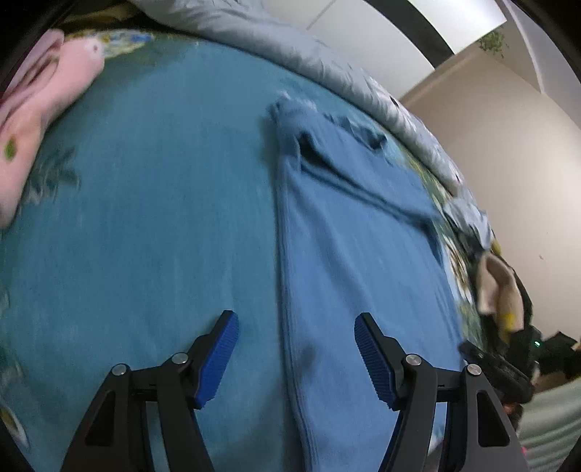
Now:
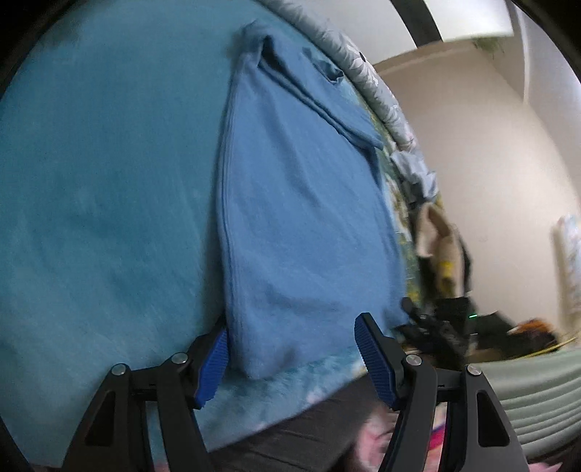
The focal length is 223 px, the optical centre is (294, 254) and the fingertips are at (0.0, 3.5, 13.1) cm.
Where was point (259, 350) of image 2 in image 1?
out of view
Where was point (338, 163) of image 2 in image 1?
[401, 265]
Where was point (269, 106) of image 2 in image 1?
[323, 232]
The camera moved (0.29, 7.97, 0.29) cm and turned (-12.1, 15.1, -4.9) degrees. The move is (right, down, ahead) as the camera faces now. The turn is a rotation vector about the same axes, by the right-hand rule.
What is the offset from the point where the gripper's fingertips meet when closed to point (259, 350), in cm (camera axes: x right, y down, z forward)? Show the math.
Same point in image 1: out of view, so can't triangulate
Depth ≈ 11.4 cm
Right of the camera ≈ -1.9 cm
Down from the camera ≈ 5.3 cm
From the fingertips = (right, down, depth) - fingertips = (-1.9, 5.3, 11.4) - (0.0, 3.5, 13.1) = (-1.9, 1.8, -1.7) cm
Between the fingers? maybe
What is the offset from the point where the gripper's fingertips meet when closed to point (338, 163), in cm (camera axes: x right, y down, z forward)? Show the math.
Same point in image 1: (401, 265)
Lens distortion: too large to triangulate
Depth ≈ 25.7 cm
Right of the camera ≈ 5.5 cm
Down from the camera ≈ -11.4 cm
From the fingertips = (right, down, depth) - fingertips = (5.5, -11.4, 25.7) - (0.0, 3.5, 13.1) = (5.5, -14.9, 12.6) cm
Between the fingers? no
